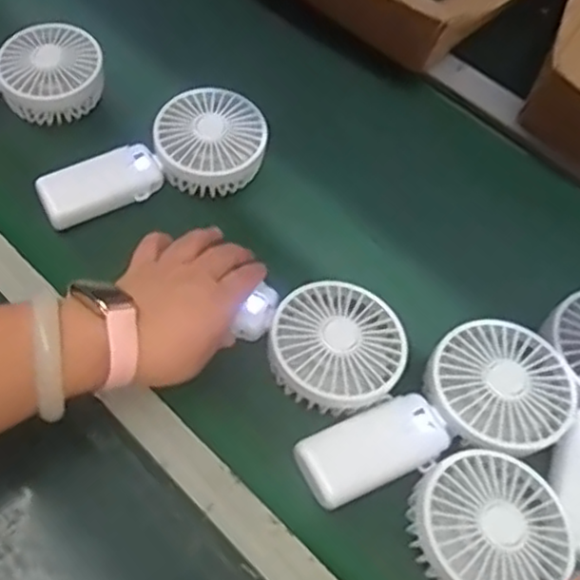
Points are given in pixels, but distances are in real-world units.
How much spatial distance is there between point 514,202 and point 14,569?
0.728m

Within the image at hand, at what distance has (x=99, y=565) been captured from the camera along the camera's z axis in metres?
0.391

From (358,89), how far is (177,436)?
1.932 feet

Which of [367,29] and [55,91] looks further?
[367,29]

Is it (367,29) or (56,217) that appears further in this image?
(367,29)

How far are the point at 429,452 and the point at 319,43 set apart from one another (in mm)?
569

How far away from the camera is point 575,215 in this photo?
0.886m

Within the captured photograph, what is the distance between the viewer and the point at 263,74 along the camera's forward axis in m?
0.889

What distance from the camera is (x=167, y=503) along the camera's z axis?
1.360 ft

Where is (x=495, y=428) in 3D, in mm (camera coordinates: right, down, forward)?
(123, 86, 468)

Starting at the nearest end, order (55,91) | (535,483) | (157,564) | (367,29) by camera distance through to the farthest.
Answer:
1. (157,564)
2. (535,483)
3. (55,91)
4. (367,29)

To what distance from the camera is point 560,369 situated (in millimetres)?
494

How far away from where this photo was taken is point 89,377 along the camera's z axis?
371 mm

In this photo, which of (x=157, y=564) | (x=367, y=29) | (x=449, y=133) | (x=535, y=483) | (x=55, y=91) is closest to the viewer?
(x=157, y=564)

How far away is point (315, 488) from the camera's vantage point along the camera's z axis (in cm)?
44.5

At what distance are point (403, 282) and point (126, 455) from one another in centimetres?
62.1

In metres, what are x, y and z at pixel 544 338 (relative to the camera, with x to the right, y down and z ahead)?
(0.168, 0.033, 0.519)

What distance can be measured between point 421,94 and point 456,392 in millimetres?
515

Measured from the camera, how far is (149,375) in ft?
1.307

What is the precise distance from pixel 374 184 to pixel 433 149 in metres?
0.084

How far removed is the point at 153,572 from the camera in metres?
0.395

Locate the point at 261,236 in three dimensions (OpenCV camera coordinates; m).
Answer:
(-0.046, -0.077, 0.985)

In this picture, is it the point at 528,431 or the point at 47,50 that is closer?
the point at 528,431
